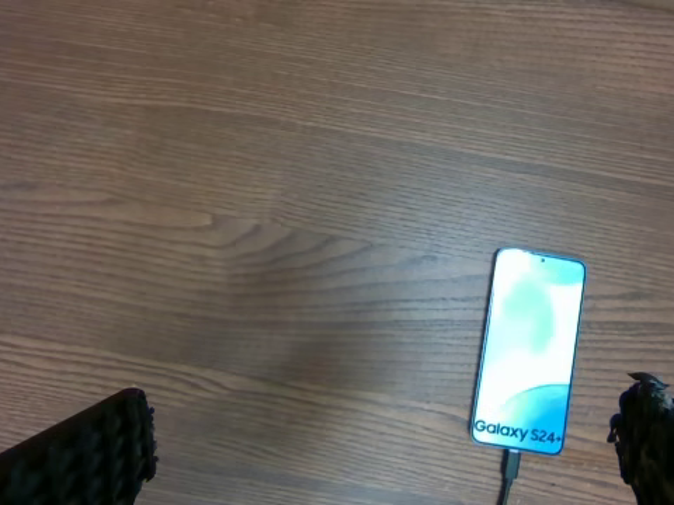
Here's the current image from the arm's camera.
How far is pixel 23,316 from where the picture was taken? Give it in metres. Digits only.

0.382

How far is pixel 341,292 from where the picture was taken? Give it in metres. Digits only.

0.374

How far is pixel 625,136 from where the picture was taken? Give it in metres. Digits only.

0.376

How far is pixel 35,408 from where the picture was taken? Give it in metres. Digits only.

0.375

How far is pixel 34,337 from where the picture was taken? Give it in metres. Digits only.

0.380

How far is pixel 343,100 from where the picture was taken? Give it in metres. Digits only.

0.389

